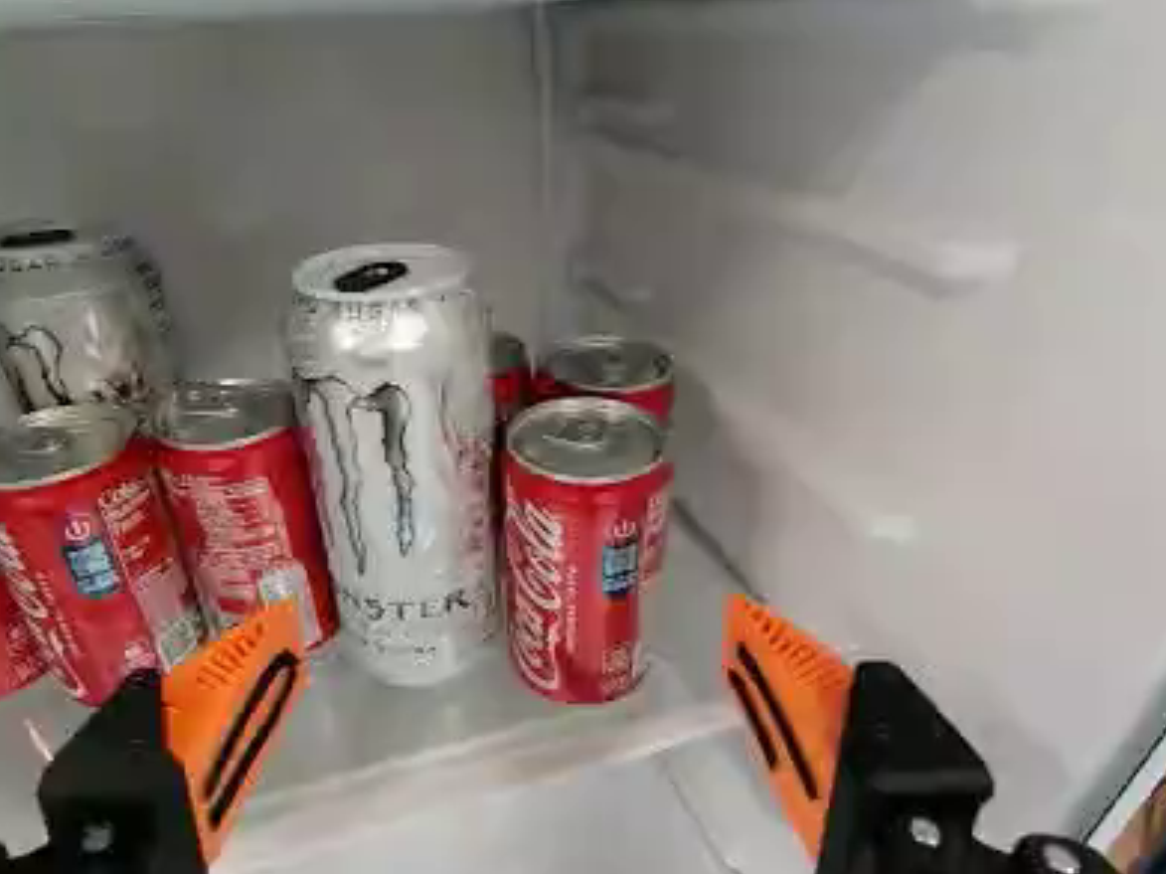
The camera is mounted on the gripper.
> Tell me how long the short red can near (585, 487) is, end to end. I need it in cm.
11.2 cm
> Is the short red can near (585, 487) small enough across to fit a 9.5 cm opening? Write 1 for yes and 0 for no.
1
